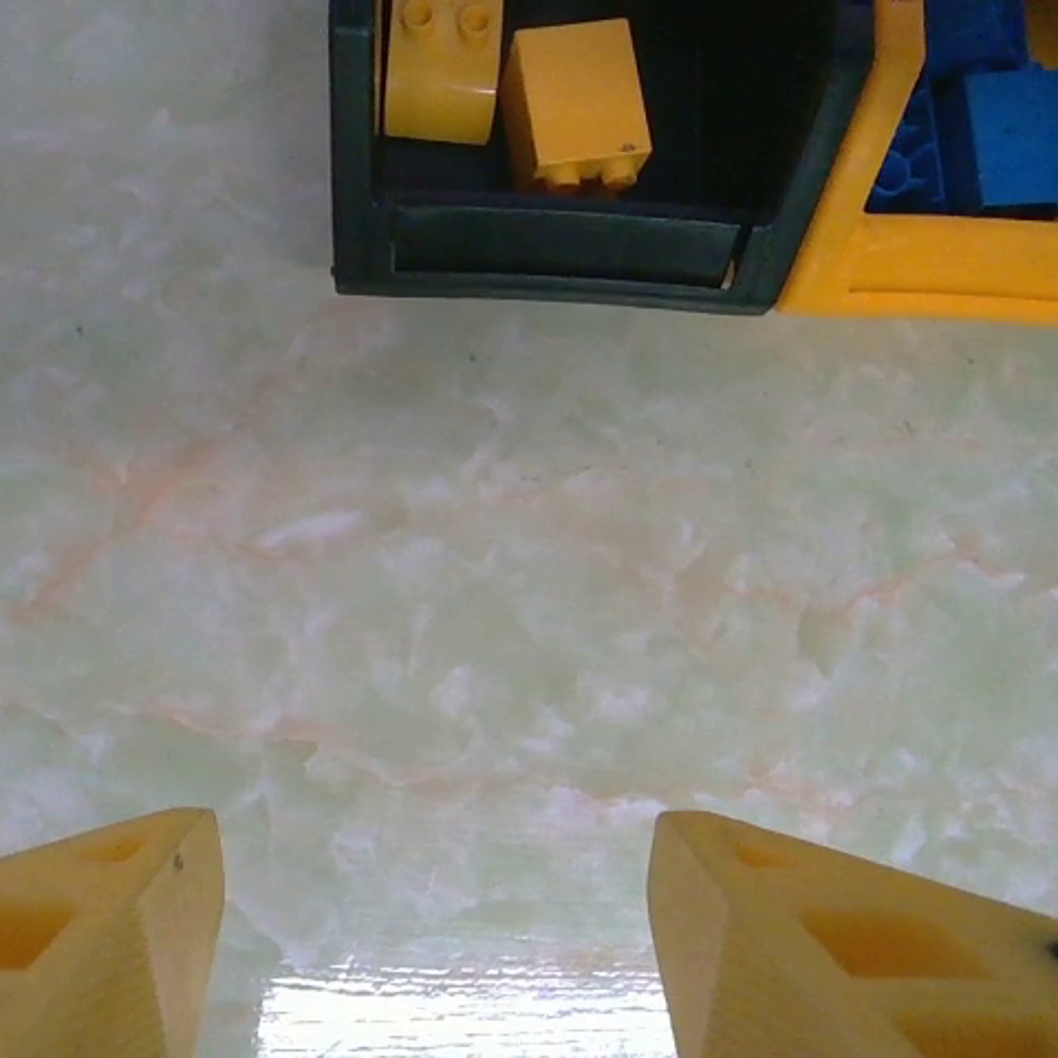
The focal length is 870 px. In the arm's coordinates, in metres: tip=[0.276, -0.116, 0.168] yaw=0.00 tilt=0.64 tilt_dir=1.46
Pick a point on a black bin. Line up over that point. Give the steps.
Black bin: at (750, 82)
Where the gripper would land: (390, 697)
Offset right in the picture ≈ 0.092 m
Offset up in the picture ≈ 0.167 m
Picture right, in the arm's axes = (cos(yaw), sin(yaw)) = (cos(0.00), sin(0.00)) = (1.000, 0.000)
Picture up, in the arm's axes = (-sin(yaw), cos(yaw)) = (0.000, 1.000)
Move = offset right × picture right + offset up × picture up = 0.092 × (1.000, 0.000) + 0.167 × (0.000, 1.000) = (0.092, 0.167) m
New position = tip + move = (0.276, -0.116) + (0.092, 0.167) = (0.368, 0.051) m
Length of the move = √(0.092² + 0.167²) = 0.191 m
Lined up to begin with (within 0.02 m)? 0.191 ≥ 0.02, so no
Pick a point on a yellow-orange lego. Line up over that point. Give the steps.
Yellow-orange lego: at (574, 109)
Where the gripper would land: (390, 697)
Offset right in the picture ≈ 0.045 m
Offset up in the picture ≈ 0.158 m
Picture right, in the arm's axes = (cos(yaw), sin(yaw)) = (cos(0.00), sin(0.00)) = (1.000, 0.000)
Picture up, in the arm's axes = (-sin(yaw), cos(yaw)) = (0.000, 1.000)
Move = offset right × picture right + offset up × picture up = 0.045 × (1.000, 0.000) + 0.158 × (0.000, 1.000) = (0.045, 0.158) m
New position = tip + move = (0.276, -0.116) + (0.045, 0.158) = (0.321, 0.042) m
Length of the move = √(0.045² + 0.158²) = 0.164 m
Lined up to begin with (within 0.02 m)? 0.164 ≥ 0.02, so no
